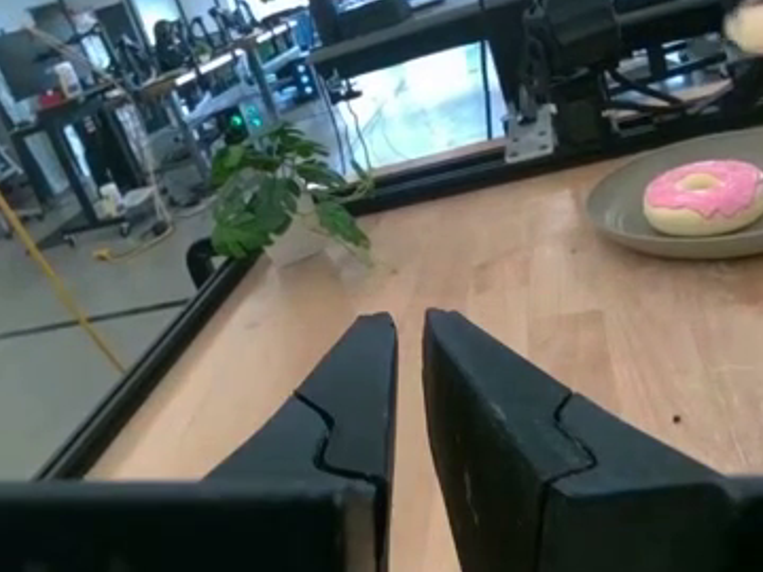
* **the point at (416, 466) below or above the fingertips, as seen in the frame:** Below.
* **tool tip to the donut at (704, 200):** 411 millimetres.
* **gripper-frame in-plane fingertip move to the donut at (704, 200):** 231 millimetres to the right; 93 millimetres down.
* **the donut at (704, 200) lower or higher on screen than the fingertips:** Higher.
